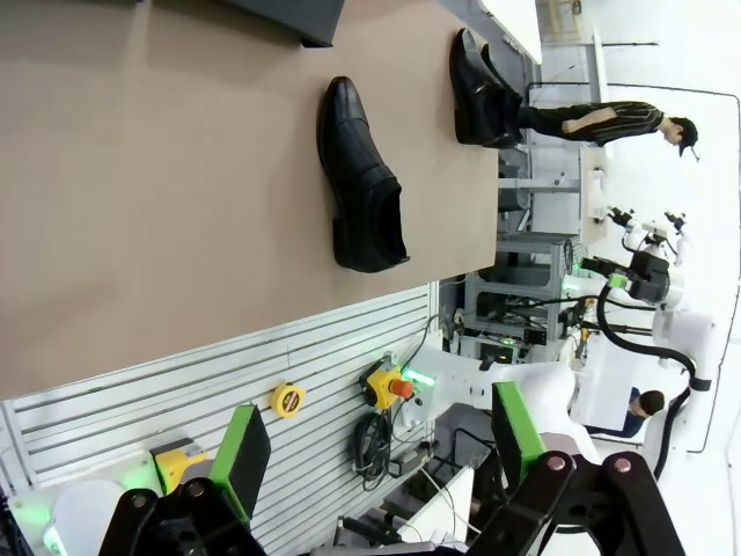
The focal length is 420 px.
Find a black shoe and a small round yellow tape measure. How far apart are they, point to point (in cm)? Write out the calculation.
Black shoe: pixel (366, 226), depth ≈ 54.2 cm
Small round yellow tape measure: pixel (286, 399), depth ≈ 72.6 cm
Gap across the image ≈ 31.5 cm
Depth gap = 72.6 - 54.2 = 18.4 cm
Total distance = √(gap across the image² + depth gap²) = √(31.5² + 18.4²) = 36.5 cm
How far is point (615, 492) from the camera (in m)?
0.084
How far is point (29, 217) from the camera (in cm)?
28.0
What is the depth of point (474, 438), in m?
3.241
